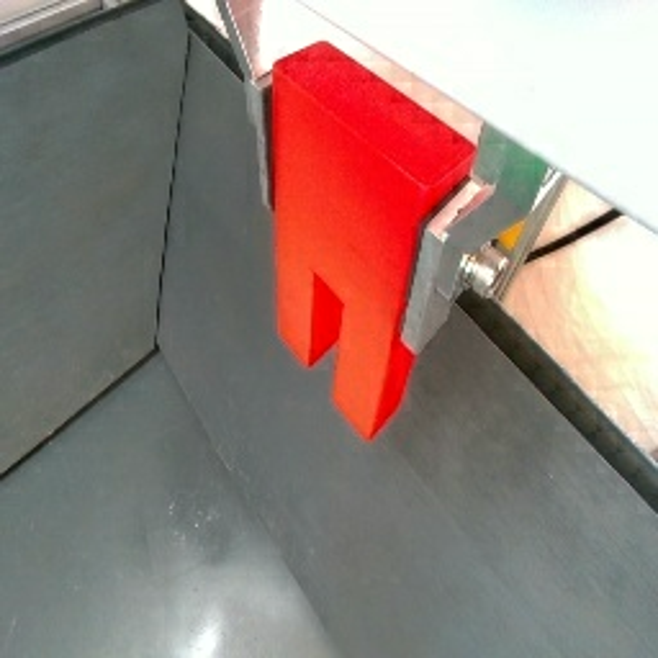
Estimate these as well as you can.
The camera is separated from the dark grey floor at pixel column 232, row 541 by 33.2 cm.
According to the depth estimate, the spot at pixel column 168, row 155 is 37.9 cm from the camera.
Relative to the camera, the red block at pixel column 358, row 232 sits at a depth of 12.6 cm.
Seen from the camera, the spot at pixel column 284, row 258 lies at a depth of 16.4 cm.
